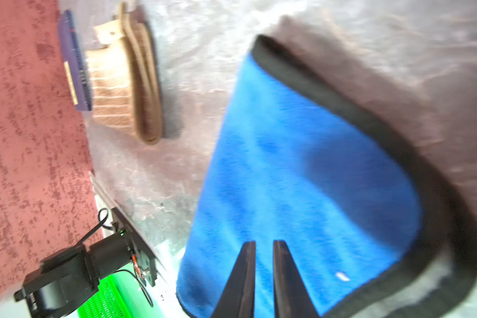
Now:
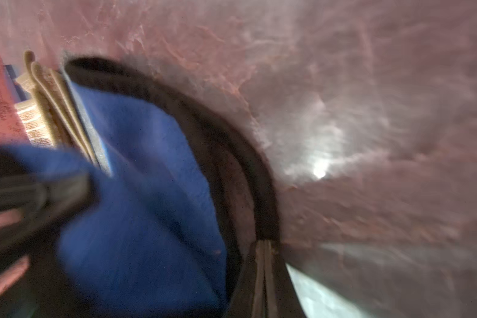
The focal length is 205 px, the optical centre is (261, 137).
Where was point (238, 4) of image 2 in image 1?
[462, 3]
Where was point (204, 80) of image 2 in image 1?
[373, 67]
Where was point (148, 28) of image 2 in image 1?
[311, 6]
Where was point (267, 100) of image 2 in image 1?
[459, 99]
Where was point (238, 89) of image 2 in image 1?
[420, 83]
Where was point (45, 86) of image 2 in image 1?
[135, 39]
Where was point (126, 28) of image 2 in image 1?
[277, 1]
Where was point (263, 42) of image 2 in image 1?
out of view
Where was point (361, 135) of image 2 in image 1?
out of view
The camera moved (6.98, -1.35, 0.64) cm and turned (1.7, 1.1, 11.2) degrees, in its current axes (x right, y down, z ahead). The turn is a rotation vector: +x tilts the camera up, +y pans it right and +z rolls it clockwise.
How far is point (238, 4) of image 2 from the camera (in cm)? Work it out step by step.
In image 1: (462, 3)
Lens distortion: small, but non-square pixels can throw off triangulation
Depth ≈ 7.1 cm
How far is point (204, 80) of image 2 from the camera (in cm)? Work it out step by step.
In image 1: (373, 67)
Lens distortion: small, but non-square pixels can throw off triangulation
Depth ≈ 9.2 cm
